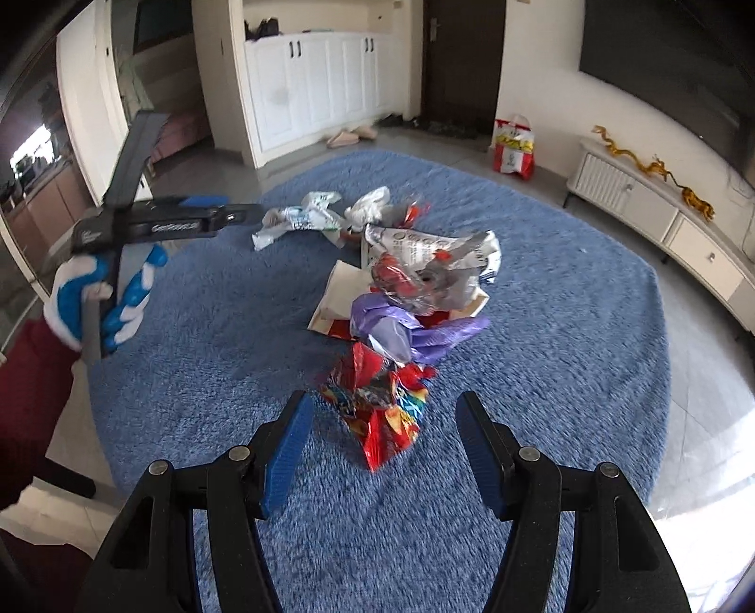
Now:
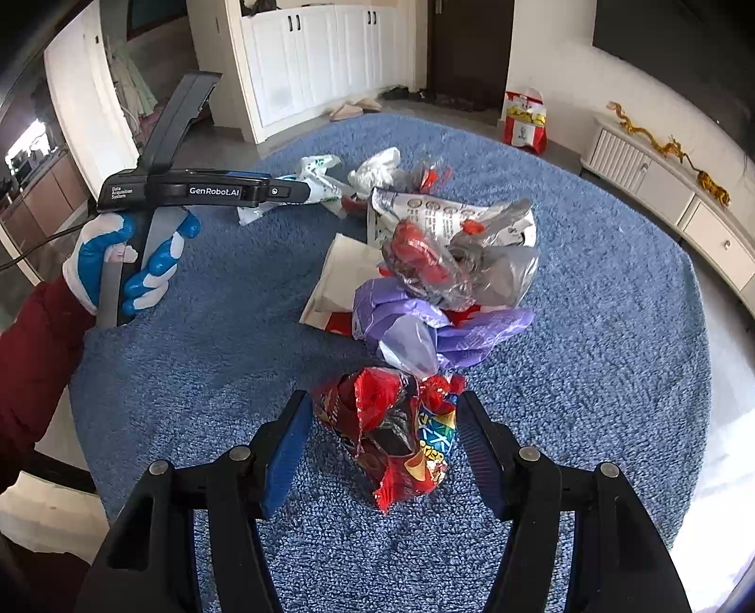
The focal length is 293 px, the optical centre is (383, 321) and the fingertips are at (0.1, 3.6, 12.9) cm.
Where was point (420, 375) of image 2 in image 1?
[399, 361]
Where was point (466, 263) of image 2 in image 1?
[432, 282]
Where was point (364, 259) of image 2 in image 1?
[359, 280]
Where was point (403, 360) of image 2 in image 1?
[386, 349]
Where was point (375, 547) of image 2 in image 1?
[366, 502]
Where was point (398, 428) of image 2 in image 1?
[381, 400]
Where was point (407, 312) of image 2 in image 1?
[388, 315]
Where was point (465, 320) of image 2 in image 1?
[434, 325]
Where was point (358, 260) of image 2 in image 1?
[354, 280]
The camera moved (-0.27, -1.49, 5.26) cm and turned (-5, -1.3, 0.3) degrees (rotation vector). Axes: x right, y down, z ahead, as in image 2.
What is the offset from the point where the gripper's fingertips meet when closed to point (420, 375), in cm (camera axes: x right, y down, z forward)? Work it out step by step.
In image 1: (399, 361)
Lens distortion: small
Corrected for the turn = (399, 361) rotated by (5, 1.3, -0.3) degrees = (406, 335)
Shift in y = 335 − 375 = -40 px
Pixels from centre = 335 − 321 = 14 px
Depth = (focal length × move down − pixels from centre × move ahead) ÷ shift = (293 × (-1.49) − 14 × 5.26) ÷ (-40) = (-436.57 − 73.64) ÷ (-40) = -510.21 ÷ (-40) = 12.8 cm
Right of the camera = (x − centre x) × depth ÷ focal length = (420 − 383) × 12.8 ÷ 293 = 1.6 cm
Down from the camera = (y − centre y) × depth ÷ focal length = (375 − 321) × 12.8 ÷ 293 = 2.4 cm
Offset = (right, down, depth) − fingertips = (1.6, 2.4, 12.8) − (0.1, 3.6, 12.9) = (1.5, -1.2, -0.1) cm
Between the fingers? maybe
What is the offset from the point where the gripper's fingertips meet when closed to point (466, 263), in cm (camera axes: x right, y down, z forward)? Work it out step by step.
In image 1: (432, 282)
Lens distortion: small
Corrected for the turn = (432, 282) rotated by (5, 1.3, -0.3) degrees = (439, 255)
Shift in x = 439 − 466 = -27 px
Pixels from centre = 439 − 383 = 56 px
Depth = (focal length × move right − pixels from centre × move ahead) ÷ shift = (293 × (-0.27) − 56 × 5.26) ÷ (-27) = (-79.11 − 294.56) ÷ (-27) = -373.67 ÷ (-27) = 13.8 cm
Right of the camera ≈ 4.1 cm
Down from the camera ≈ -2.9 cm
Offset = (right, down, depth) − fingertips = (4.1, -2.9, 13.8) − (0.1, 3.6, 12.9) = (4.0, -6.5, 0.9) cm
Between the fingers? no
